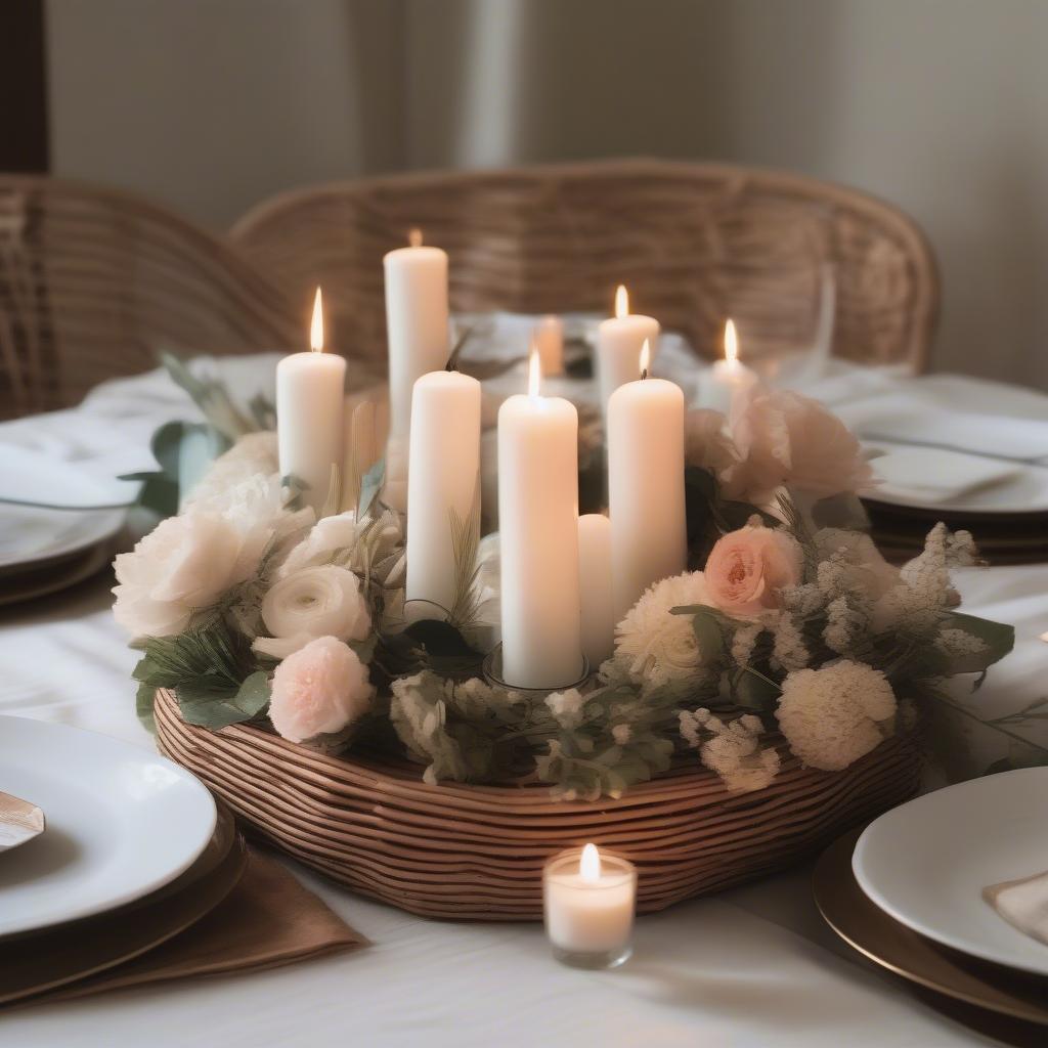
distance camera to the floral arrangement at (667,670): 130 cm
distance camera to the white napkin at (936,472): 191 cm
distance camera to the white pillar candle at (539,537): 132 cm
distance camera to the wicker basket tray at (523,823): 126 cm
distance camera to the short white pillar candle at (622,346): 164 cm
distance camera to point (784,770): 131 cm
